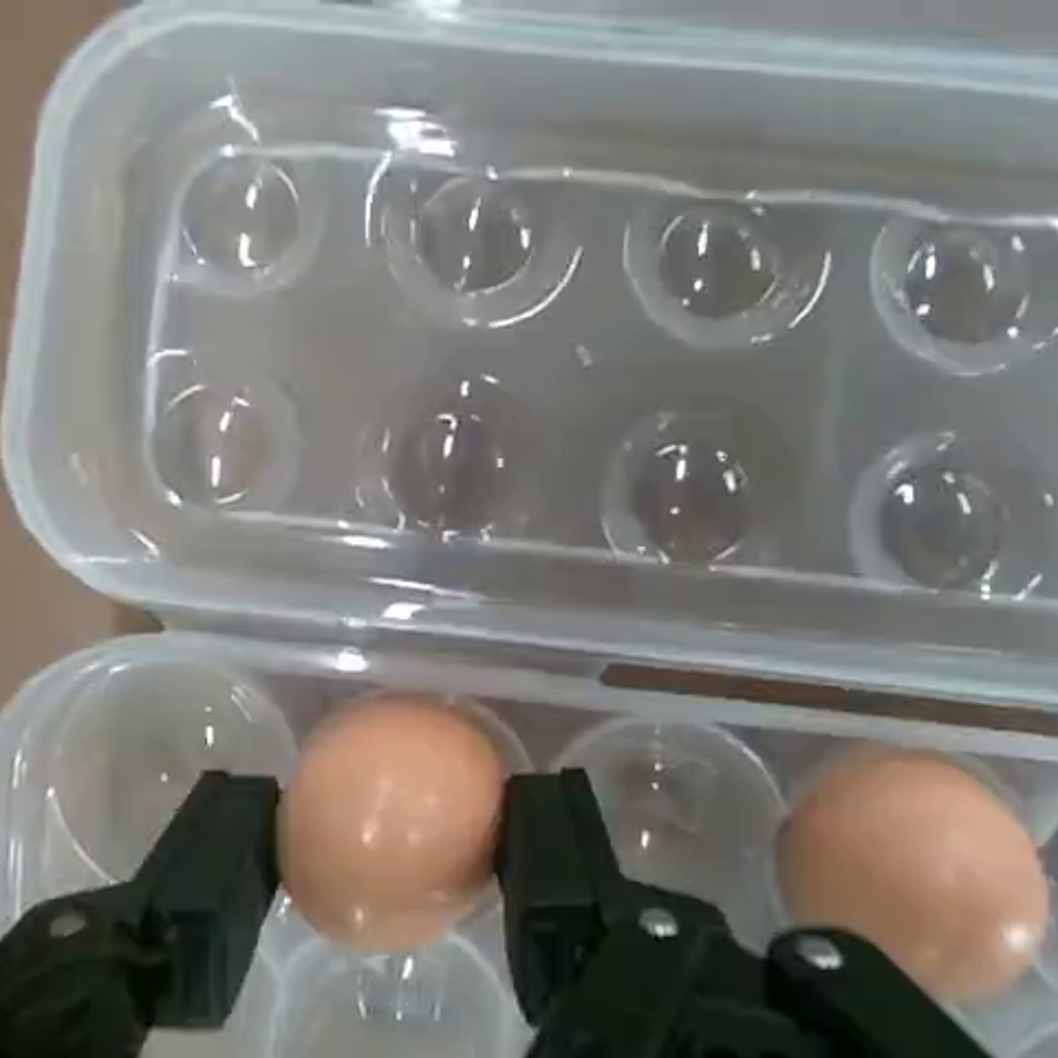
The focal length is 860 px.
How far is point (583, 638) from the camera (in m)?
0.152
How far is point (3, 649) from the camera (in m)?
0.190
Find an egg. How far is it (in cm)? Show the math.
Location: (389, 821)
Edge pixels: (392, 697), (392, 948)
Apparent size = 948 − 697 = 251 px
Actual size ≈ 3.7 cm
Depth = focal length × actual size ÷ apparent size = 860 × 3.7 ÷ 251 = 12.7 cm
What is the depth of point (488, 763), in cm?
13.2
